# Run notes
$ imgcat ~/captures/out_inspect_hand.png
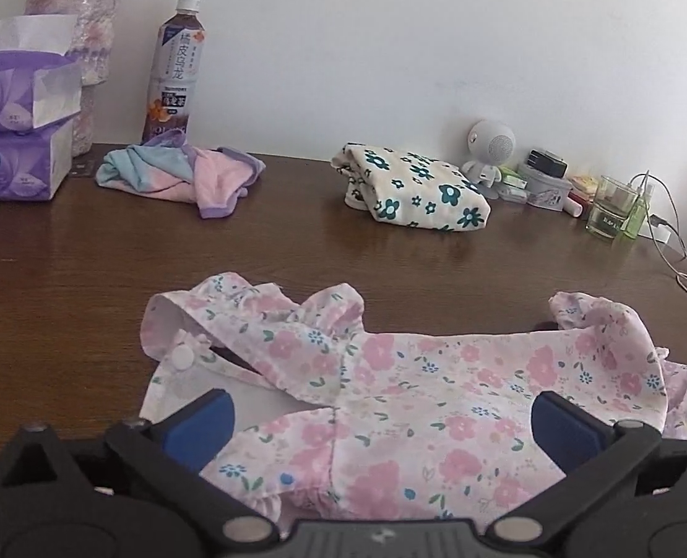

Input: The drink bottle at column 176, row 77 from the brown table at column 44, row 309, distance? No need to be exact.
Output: 37 centimeters
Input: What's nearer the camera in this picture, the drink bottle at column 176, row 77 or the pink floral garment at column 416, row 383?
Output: the pink floral garment
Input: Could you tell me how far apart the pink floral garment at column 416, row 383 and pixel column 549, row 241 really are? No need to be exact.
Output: 49 centimeters
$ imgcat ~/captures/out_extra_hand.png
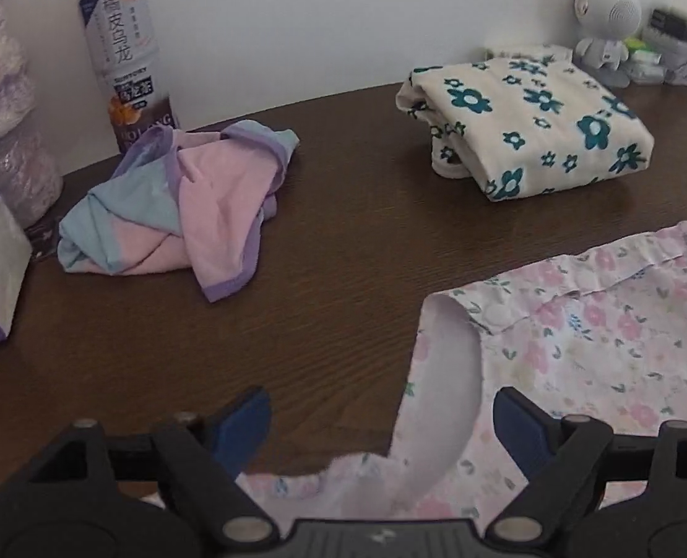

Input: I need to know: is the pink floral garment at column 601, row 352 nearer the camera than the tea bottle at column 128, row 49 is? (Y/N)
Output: Y
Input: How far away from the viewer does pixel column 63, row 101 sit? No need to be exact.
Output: 37 centimeters
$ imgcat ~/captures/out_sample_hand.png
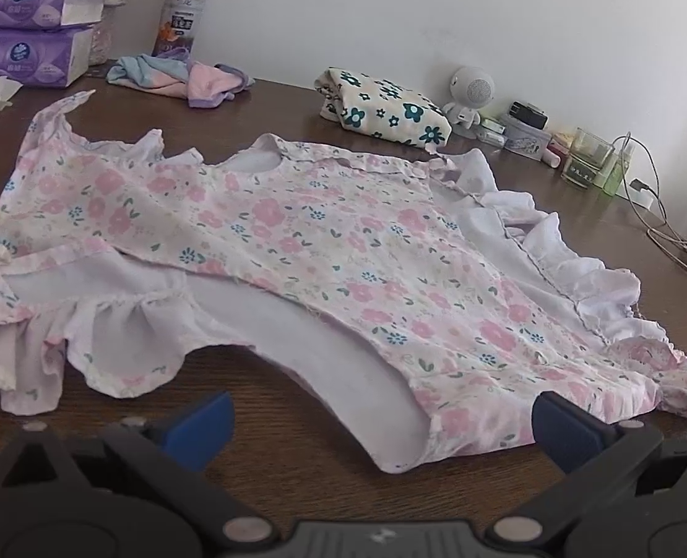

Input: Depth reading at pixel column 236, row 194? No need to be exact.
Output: 33 centimeters
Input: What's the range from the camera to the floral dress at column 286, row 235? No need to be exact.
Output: 30 centimeters
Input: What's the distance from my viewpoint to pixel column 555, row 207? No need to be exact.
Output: 61 centimeters
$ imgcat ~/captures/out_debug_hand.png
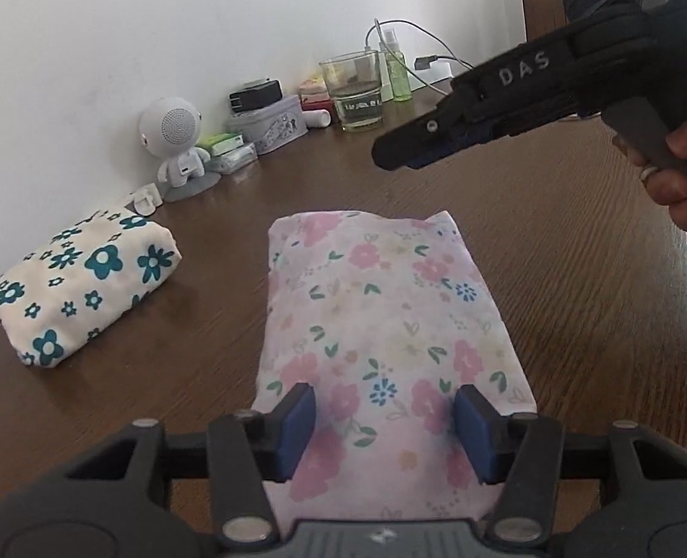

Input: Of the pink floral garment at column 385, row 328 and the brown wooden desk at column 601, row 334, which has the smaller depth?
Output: the pink floral garment
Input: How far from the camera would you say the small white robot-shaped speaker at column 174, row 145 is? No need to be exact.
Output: 55 centimeters
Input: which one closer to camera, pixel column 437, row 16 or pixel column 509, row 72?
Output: pixel column 509, row 72
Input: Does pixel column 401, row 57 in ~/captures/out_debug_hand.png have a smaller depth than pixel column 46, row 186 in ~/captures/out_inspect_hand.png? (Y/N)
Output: N
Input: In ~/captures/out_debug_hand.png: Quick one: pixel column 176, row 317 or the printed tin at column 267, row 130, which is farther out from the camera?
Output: the printed tin at column 267, row 130
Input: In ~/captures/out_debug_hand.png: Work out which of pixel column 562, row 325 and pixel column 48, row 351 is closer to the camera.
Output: pixel column 562, row 325
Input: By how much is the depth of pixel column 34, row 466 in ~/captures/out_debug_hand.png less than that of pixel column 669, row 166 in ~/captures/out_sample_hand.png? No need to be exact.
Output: 86 centimeters
